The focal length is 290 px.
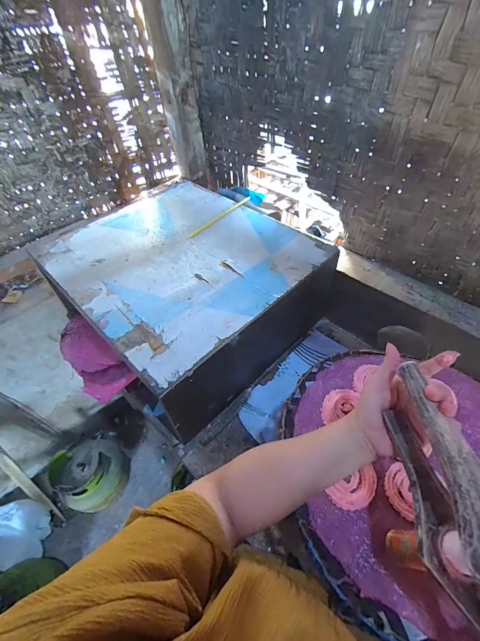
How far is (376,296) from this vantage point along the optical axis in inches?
29.20

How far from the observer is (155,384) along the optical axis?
48.5cm

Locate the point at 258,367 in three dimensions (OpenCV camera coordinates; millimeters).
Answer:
(47, 118, 737)

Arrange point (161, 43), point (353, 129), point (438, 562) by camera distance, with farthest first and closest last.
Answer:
point (161, 43), point (353, 129), point (438, 562)

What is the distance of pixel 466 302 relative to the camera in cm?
76.2

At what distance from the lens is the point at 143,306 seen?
0.610 metres

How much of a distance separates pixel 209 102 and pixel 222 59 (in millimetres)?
147

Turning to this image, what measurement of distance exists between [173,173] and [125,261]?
657 millimetres

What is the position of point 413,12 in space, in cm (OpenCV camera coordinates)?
(31.1, -55.0, 52.3)

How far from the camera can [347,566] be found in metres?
0.336

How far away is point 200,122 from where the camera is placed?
1.053m

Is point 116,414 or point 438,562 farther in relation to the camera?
point 116,414

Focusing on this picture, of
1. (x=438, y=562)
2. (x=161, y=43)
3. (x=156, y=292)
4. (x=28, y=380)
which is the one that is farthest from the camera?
(x=28, y=380)

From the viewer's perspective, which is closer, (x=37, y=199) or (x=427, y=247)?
(x=427, y=247)

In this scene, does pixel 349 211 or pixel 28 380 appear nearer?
pixel 349 211

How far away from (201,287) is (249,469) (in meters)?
0.400

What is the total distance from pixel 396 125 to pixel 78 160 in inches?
37.15

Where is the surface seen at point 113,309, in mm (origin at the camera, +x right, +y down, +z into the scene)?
(-261, -22, 604)

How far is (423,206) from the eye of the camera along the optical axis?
2.281 ft

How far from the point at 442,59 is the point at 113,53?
0.882 meters

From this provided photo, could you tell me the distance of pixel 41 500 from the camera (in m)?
1.205

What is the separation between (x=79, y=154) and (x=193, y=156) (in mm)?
395

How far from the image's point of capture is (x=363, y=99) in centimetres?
66.7
